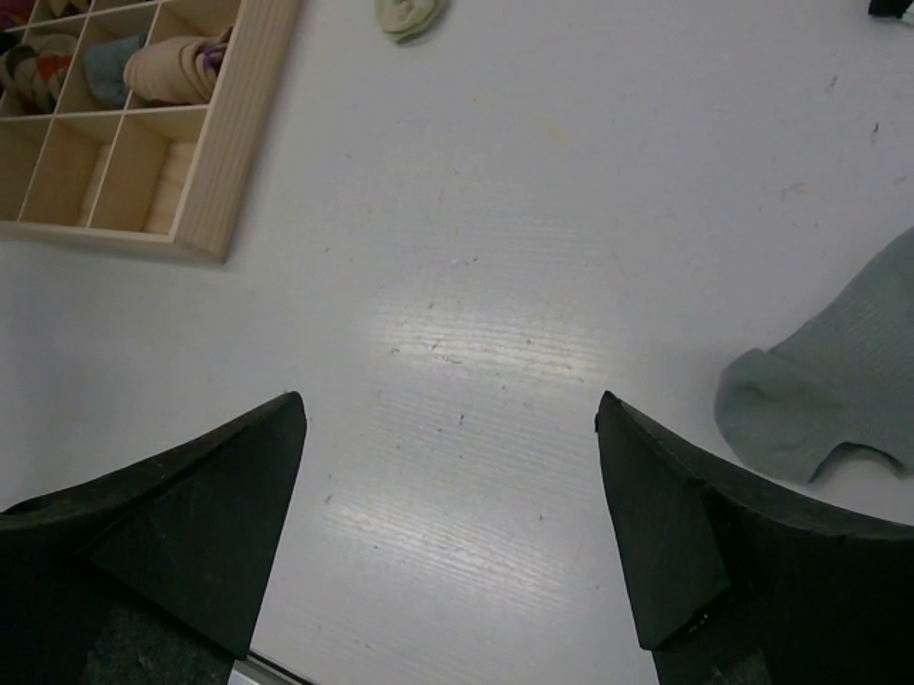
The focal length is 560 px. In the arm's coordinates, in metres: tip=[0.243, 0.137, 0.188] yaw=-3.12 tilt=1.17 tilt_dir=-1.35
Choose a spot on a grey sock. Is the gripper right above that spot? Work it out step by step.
Grey sock: at (830, 388)
Going straight down, the gripper lands at: (602, 446)
Offset right in the image ≈ 0.110 m
Offset up in the image ≈ 0.023 m
Image right, in the arm's axes = (cos(yaw), sin(yaw)) = (cos(-3.12), sin(-3.12)) = (-1.000, -0.022)
Image up, in the arm's axes = (-sin(yaw), cos(yaw)) = (0.022, -1.000)
Move = offset right × image right + offset up × image up = 0.110 × (-1.000, -0.022) + 0.023 × (0.022, -1.000) = (-0.109, -0.025) m
Goal = tip + move = (0.243, 0.137) + (-0.109, -0.025) = (0.134, 0.112) m
Distance to move = √((-0.109)² + (-0.025)²) = 0.112 m
Lined up (within 0.02 m)? 0.112 ≥ 0.02, so no
